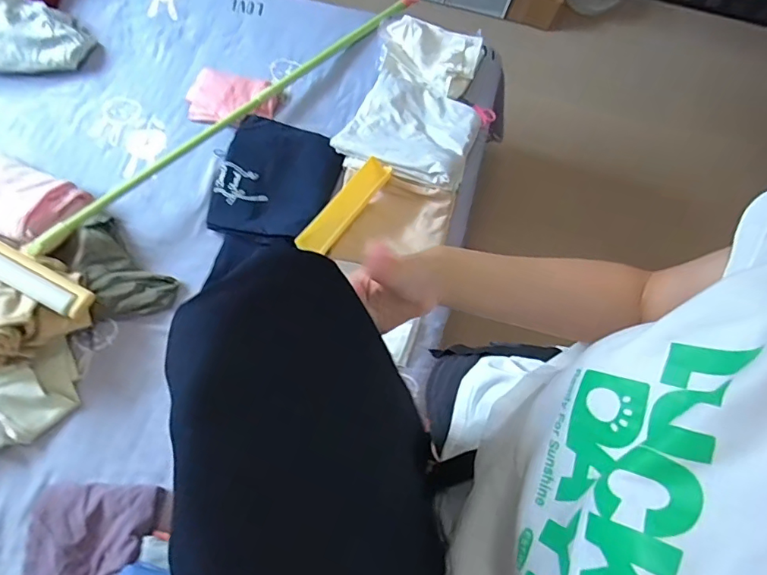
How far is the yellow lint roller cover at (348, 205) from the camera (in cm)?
103.8
